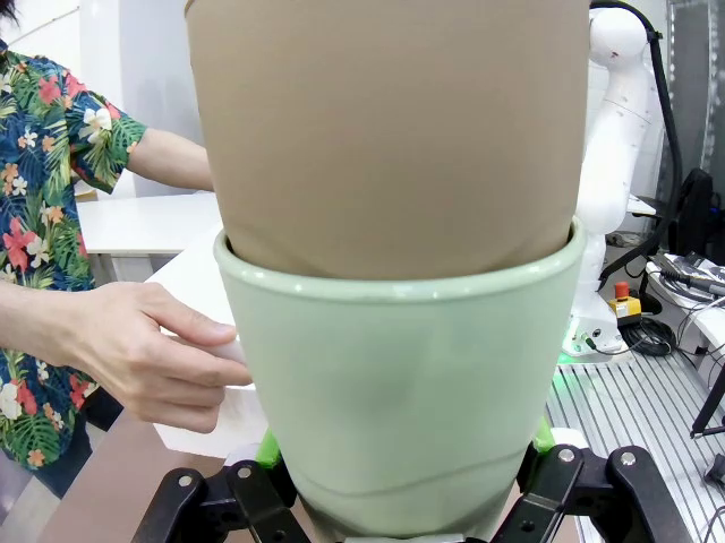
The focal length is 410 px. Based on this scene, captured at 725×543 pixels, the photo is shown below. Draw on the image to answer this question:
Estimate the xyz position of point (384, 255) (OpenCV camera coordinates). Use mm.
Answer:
(3, -4, 61)

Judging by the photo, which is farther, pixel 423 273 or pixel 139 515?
pixel 139 515

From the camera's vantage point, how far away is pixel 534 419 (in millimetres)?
83

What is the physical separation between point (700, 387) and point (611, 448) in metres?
0.339

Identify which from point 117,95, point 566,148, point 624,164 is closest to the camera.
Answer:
point 566,148

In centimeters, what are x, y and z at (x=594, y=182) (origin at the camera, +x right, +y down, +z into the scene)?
(41.3, -17.4, 64.6)

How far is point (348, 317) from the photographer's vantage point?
0.198 ft

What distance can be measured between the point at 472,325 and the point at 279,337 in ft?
0.104

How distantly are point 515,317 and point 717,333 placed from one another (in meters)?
1.002

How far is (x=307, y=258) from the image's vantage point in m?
0.063

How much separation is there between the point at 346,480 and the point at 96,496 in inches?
19.09

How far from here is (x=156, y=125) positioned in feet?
5.988

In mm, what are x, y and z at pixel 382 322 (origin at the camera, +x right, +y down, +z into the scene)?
(3, 6, 60)

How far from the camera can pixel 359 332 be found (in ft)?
0.201

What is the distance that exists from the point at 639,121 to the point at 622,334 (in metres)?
0.522

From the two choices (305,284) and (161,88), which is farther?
(161,88)

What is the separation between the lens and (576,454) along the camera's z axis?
9.0 centimetres

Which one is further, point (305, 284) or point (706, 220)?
point (706, 220)

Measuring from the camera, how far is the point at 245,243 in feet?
0.226

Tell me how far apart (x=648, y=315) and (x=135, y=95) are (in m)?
2.222

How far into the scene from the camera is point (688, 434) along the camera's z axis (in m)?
0.568

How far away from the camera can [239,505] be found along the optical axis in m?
0.085

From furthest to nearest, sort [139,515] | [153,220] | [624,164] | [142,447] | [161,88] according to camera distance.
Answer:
[161,88] → [153,220] → [624,164] → [142,447] → [139,515]
